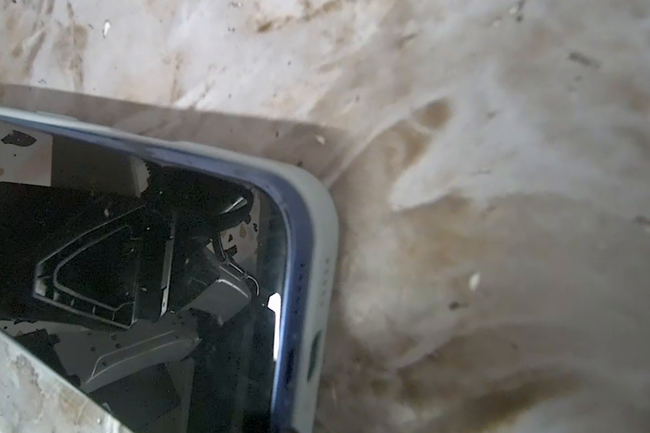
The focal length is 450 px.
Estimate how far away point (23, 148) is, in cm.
14.3
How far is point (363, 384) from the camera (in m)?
0.10
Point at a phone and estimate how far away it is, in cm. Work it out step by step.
Pixel: (146, 255)
Opposite edges: (106, 412), (162, 140)
Size in pixels = sqrt((162 - 106)^2 + (412 - 140)^2) = 278 px
Real size: about 7.5 cm
Distance = focal length * real size / size in pixels = 450 * 7.5 / 278 = 12.1 cm
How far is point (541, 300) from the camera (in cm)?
7.8
